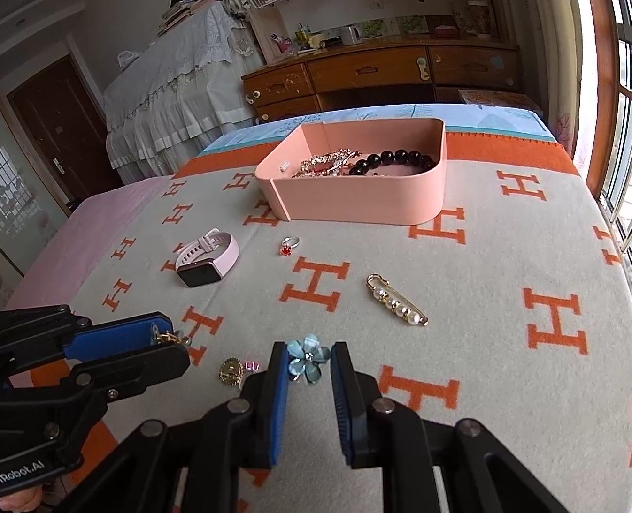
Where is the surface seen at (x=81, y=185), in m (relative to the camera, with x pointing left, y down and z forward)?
(2.605, -0.849, 2.348)

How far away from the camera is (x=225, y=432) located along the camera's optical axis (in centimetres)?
6.3

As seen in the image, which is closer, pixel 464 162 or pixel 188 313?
pixel 188 313

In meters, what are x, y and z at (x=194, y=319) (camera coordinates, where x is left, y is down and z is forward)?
(0.103, 0.053, 0.224)

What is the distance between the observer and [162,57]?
1249 millimetres

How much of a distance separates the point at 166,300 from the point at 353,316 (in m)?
0.185

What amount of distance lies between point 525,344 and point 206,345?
219 mm

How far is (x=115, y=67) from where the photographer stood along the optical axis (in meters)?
1.804

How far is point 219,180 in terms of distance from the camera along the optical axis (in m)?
0.416

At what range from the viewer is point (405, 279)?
19.1cm

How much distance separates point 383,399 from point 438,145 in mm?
270

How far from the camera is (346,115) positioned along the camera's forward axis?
0.467m

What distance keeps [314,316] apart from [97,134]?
11.846 feet

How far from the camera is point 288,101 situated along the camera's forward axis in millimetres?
1170

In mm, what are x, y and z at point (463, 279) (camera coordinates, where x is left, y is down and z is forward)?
(-100, 14, 176)

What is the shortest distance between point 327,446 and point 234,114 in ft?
4.850

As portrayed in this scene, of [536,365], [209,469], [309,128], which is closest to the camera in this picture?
[209,469]

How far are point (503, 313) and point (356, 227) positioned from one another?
0.456 feet

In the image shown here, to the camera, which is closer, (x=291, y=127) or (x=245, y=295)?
(x=245, y=295)

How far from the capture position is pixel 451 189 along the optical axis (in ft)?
0.801

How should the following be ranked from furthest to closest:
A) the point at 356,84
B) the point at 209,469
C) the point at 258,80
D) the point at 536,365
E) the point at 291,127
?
the point at 258,80 → the point at 356,84 → the point at 291,127 → the point at 536,365 → the point at 209,469

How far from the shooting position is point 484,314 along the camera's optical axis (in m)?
0.153

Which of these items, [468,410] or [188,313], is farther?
[188,313]
